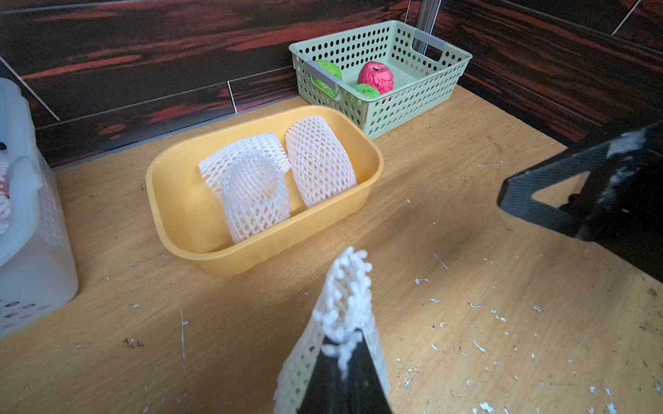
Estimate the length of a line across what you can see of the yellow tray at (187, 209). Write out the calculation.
Actual span ≈ 24.1 cm
Opposite edges: (155, 225), (380, 153)
Span in pixels = √((380 - 155)² + (225 - 153)²) = 236 px
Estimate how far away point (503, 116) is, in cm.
48.4
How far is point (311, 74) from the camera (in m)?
0.377
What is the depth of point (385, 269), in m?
0.268
